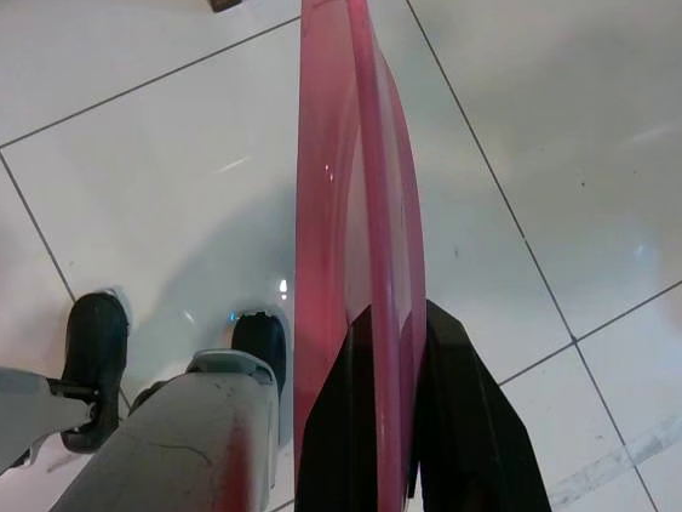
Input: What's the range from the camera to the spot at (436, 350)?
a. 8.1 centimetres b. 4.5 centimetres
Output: a
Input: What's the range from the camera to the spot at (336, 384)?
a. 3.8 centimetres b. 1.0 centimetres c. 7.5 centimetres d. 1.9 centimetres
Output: c
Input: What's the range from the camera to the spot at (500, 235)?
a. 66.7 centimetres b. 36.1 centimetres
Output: a
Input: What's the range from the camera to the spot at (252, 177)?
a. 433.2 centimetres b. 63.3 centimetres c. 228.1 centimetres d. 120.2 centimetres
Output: b
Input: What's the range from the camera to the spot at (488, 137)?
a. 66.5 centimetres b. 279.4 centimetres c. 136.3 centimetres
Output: a
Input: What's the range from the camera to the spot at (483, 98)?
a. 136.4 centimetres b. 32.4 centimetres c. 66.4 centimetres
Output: c
